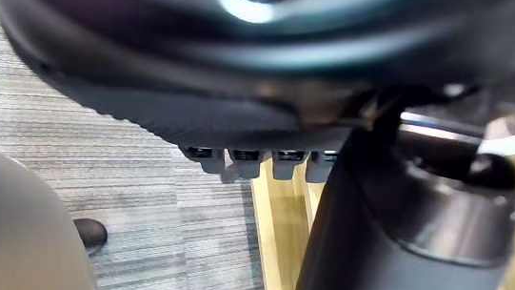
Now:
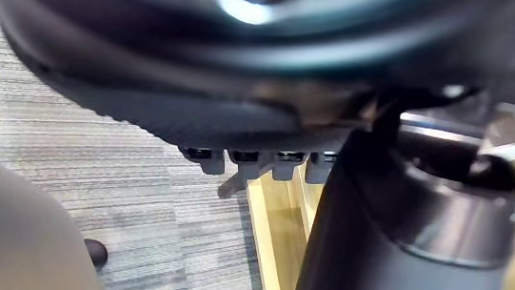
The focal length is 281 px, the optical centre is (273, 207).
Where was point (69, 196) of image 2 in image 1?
[70, 175]
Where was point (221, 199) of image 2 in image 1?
[223, 184]
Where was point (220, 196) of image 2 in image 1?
[222, 181]
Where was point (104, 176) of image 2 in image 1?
[105, 155]
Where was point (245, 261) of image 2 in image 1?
[246, 248]
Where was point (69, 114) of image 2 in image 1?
hidden
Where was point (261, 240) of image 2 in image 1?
[263, 227]
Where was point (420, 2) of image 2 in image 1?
on the gripper
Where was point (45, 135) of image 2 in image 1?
[45, 111]
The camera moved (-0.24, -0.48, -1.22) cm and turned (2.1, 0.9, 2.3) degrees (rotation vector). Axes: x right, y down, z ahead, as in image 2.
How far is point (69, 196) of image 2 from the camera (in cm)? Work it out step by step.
In image 1: (70, 175)
Lens distortion: small
Corrected for the turn = (70, 175) rotated by (-2.1, -0.9, -2.3) degrees = (63, 193)
Disparity in x = 63 - 69 = -6 px, too small to triangulate
Depth ≈ 47.7 cm
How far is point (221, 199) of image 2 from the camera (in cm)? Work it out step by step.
In image 1: (223, 184)
Lens distortion: small
Corrected for the turn = (223, 184) rotated by (-2.1, -0.9, -2.3) degrees = (218, 196)
Disparity in x = 218 - 221 = -3 px, too small to triangulate
Depth ≈ 59.6 cm
